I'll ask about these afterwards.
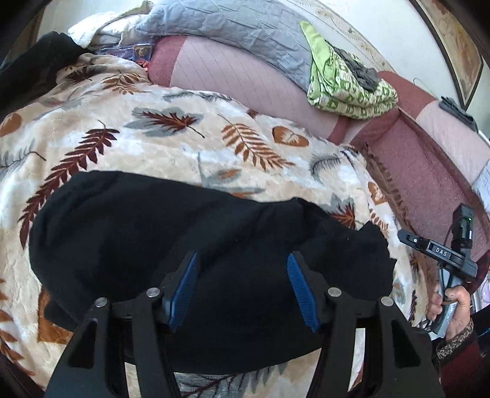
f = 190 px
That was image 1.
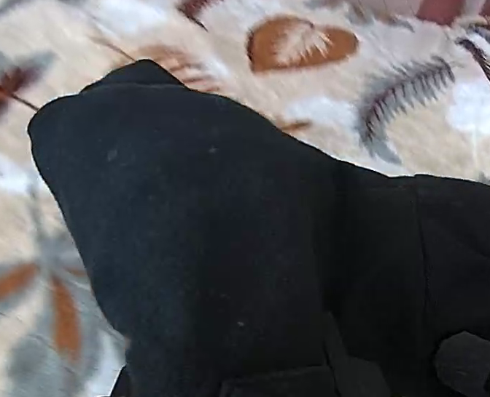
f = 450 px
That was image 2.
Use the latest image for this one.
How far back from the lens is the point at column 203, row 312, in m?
0.086m
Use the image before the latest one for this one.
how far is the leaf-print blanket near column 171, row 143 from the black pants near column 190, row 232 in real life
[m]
0.168m
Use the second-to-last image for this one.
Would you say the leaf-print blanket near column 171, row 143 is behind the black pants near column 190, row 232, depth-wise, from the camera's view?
yes
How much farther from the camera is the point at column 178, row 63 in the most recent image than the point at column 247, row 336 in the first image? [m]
0.232m
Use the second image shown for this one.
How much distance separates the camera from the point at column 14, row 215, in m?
0.238m
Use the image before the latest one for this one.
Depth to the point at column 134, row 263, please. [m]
0.135m
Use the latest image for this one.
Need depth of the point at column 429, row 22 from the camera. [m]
0.618m
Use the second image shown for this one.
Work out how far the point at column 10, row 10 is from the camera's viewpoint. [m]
0.391m
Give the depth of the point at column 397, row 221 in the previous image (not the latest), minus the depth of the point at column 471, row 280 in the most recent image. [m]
0.358m
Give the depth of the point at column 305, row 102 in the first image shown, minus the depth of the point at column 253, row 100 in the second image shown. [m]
0.206m
